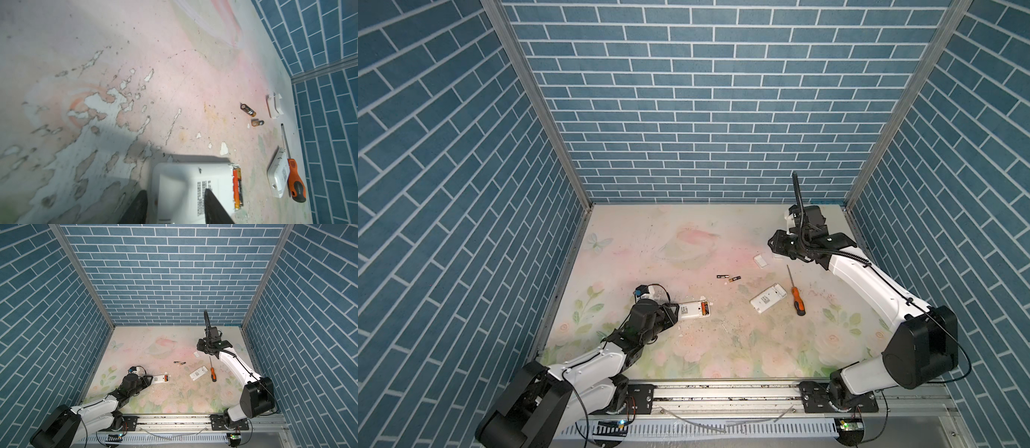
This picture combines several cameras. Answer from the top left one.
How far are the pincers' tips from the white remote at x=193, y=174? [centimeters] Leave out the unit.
2.7

